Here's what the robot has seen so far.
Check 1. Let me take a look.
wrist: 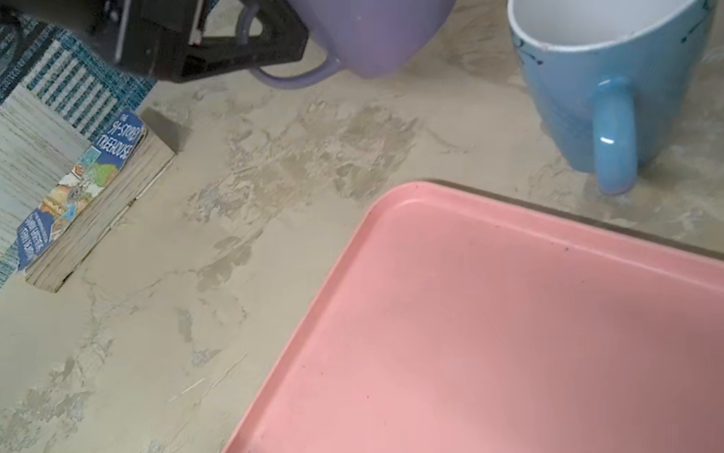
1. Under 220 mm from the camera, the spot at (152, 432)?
No
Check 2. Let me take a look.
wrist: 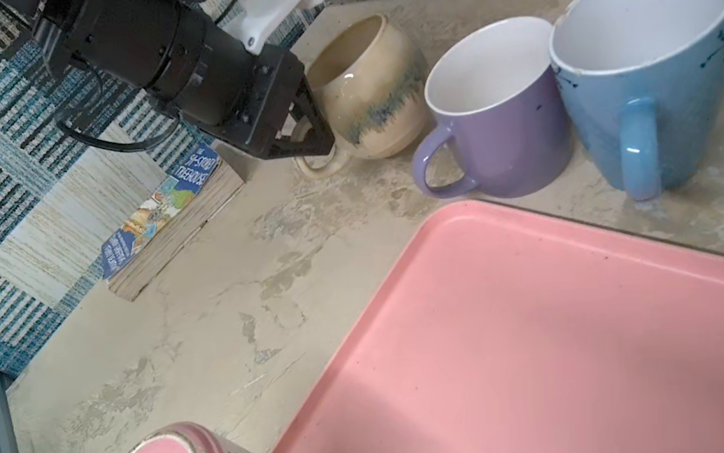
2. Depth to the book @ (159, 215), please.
571 mm
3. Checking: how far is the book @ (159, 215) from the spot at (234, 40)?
328 mm
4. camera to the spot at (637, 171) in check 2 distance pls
238 mm
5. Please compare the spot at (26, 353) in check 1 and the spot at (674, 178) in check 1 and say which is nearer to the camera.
The spot at (674, 178) in check 1
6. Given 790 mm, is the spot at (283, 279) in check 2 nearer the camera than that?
Yes
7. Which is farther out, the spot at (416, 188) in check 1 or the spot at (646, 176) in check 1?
The spot at (416, 188) in check 1
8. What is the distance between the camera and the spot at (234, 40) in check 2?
309 mm
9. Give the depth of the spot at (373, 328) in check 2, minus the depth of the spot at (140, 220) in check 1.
-129 mm
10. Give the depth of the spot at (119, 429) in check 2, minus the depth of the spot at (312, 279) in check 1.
77 mm
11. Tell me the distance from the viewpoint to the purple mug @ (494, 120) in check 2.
308 mm
